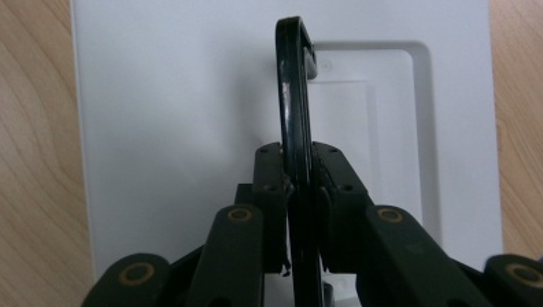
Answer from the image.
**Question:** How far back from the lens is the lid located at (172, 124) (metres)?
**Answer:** 0.109 m.

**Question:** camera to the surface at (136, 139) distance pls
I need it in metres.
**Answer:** 0.107 m.

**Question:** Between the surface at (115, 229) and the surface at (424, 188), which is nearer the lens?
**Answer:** The surface at (115, 229).

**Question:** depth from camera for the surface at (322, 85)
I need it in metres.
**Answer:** 0.133 m.

